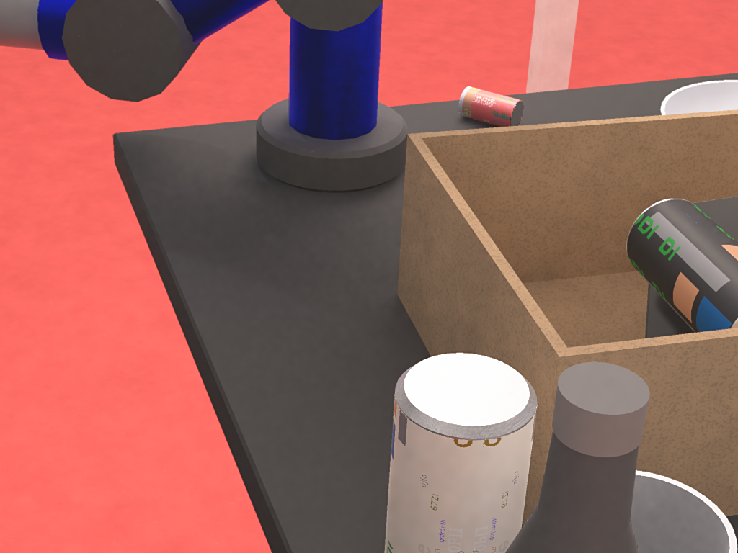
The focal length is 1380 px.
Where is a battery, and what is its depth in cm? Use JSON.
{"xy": [490, 107], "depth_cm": 118.0}
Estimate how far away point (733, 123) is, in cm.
93.8
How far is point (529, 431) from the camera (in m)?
0.632
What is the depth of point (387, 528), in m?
0.677
